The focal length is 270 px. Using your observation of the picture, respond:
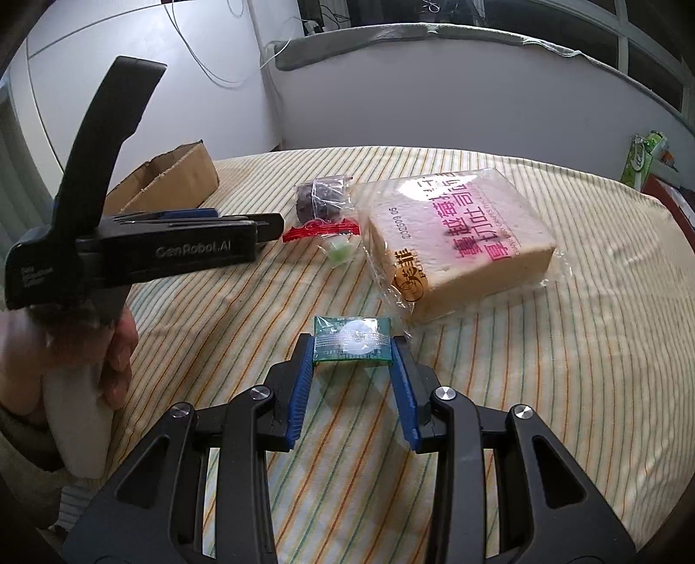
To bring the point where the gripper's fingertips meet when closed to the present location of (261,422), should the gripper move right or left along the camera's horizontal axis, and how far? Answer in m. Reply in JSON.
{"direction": "left", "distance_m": 0.026}

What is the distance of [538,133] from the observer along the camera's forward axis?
495mm

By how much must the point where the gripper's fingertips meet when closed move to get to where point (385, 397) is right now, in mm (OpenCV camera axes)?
(16, 18, -19)

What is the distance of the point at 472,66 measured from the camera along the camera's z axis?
17.20 inches

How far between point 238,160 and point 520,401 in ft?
1.31

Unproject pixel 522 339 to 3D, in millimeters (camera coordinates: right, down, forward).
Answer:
(90, 34, 114)

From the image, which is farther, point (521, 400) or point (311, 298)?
point (311, 298)

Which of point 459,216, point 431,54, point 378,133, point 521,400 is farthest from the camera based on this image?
point 378,133

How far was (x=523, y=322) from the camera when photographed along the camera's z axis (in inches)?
4.75

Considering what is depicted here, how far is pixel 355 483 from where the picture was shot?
85 millimetres

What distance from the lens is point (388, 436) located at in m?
0.10

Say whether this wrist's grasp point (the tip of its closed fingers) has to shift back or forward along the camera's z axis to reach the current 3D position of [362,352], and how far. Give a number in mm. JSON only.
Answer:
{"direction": "back", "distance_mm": 26}

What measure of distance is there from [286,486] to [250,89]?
782mm

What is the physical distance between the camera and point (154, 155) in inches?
14.29

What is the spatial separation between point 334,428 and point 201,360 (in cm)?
8.7

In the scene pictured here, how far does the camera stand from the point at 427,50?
1.458 ft

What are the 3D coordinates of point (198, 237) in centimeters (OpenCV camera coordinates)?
(-6.0, -1.5, 9.4)

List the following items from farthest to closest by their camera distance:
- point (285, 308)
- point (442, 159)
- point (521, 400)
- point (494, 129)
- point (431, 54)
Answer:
1. point (494, 129)
2. point (431, 54)
3. point (442, 159)
4. point (285, 308)
5. point (521, 400)

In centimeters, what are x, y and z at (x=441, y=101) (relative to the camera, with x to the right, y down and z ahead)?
(23.3, -43.4, 53.8)

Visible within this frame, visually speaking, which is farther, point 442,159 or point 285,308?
point 442,159

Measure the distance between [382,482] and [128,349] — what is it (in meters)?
0.14

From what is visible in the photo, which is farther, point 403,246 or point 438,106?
point 438,106

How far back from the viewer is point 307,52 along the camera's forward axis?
1.688 feet

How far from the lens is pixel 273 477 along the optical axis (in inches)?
3.53

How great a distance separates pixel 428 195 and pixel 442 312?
0.218ft

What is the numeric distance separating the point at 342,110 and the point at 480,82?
374 mm

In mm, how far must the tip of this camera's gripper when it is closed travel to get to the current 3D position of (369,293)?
36
